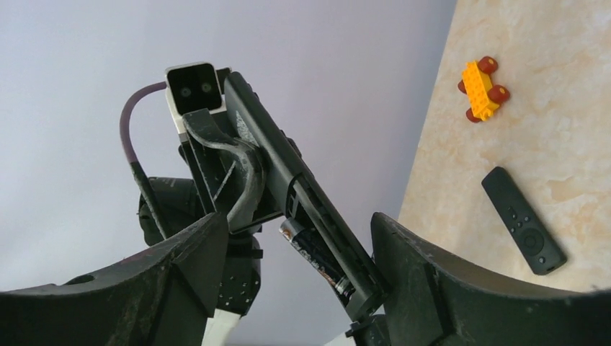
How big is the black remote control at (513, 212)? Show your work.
Physical size ≈ 14.8 cm
Edge pixels: (487, 174), (553, 270)
Size in pixels = √((553 − 487)² + (270 − 174)²) = 116 px
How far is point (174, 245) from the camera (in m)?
0.099
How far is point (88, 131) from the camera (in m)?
0.599
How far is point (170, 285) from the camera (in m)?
0.085
